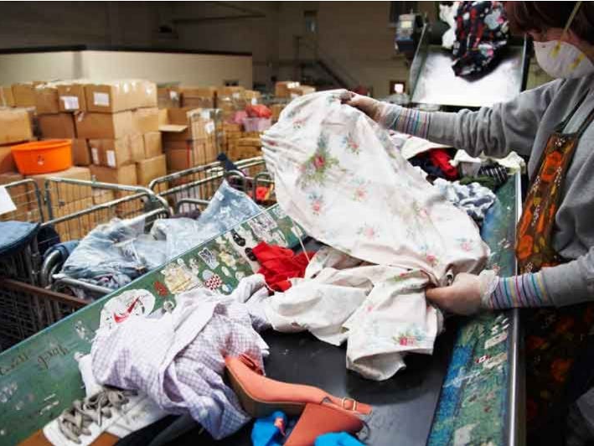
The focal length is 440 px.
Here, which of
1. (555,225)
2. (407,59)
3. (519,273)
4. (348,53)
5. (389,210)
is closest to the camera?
(555,225)

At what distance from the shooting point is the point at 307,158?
5.31ft

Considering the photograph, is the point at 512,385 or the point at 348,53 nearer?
the point at 512,385

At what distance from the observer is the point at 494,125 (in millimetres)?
1400

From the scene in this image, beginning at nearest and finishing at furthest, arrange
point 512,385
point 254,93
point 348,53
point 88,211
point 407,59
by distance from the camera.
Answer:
1. point 512,385
2. point 88,211
3. point 407,59
4. point 254,93
5. point 348,53

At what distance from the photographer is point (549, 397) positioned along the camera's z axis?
4.12 feet

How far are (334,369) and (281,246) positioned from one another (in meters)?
0.74

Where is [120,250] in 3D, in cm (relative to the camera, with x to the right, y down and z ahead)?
(-76, 12, 189)

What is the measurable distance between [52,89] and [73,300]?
4384 mm

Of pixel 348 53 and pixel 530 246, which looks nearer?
pixel 530 246

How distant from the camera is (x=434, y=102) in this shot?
356 centimetres

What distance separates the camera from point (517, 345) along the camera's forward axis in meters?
0.99

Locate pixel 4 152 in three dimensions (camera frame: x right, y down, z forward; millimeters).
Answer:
(-2899, -693, 4345)

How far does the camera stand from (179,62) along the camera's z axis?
29.6ft

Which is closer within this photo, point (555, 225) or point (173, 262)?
point (555, 225)

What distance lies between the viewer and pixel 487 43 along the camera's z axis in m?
3.47

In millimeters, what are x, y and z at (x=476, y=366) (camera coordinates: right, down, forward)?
(436, 349, 1078)

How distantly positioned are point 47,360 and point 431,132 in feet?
4.37

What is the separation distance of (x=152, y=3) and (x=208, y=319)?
1425cm

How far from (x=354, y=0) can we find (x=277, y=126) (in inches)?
504

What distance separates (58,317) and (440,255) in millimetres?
1369

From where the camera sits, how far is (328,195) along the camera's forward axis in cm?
158

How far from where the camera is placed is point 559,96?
3.94ft
